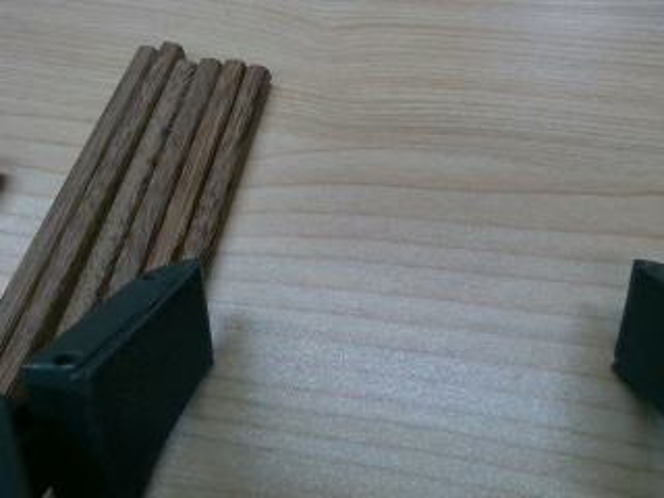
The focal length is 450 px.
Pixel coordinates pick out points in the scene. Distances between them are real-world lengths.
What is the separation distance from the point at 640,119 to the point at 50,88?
0.177 m

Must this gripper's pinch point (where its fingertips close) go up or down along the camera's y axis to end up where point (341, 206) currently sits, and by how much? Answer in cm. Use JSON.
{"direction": "up", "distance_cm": 1.7}

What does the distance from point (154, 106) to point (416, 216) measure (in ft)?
0.266

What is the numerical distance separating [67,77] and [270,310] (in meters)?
0.104

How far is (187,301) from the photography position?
79 mm

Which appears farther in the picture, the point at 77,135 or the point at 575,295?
the point at 77,135

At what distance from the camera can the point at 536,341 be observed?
0.316 ft

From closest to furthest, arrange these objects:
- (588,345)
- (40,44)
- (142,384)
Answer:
(142,384)
(588,345)
(40,44)

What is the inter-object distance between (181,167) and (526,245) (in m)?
0.090

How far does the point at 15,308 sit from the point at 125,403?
0.060 meters

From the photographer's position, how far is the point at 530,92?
0.427 feet

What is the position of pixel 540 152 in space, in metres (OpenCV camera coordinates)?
(0.058, -0.027, 0.120)

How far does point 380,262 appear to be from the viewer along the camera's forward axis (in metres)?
0.108

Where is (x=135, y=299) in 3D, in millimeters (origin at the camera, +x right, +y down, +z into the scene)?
(-30, 8, 72)

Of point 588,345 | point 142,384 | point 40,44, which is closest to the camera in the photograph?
point 142,384

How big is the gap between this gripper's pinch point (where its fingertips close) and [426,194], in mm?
22

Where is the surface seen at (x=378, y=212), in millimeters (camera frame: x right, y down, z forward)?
(12, -9, 115)

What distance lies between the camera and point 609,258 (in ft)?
0.340

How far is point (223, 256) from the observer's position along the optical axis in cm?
11.3

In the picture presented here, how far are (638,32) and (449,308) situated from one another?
0.119 metres

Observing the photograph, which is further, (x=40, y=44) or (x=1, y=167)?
(x=40, y=44)

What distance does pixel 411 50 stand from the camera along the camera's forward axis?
0.465ft

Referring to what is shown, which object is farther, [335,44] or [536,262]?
[335,44]

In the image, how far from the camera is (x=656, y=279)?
0.230 feet

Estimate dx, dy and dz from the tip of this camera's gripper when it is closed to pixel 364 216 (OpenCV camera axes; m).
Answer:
(-0.011, -0.015, 0.004)

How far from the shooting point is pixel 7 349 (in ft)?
0.333

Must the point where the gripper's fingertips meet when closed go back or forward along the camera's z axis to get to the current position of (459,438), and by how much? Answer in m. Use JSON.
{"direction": "back", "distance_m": 0.022}
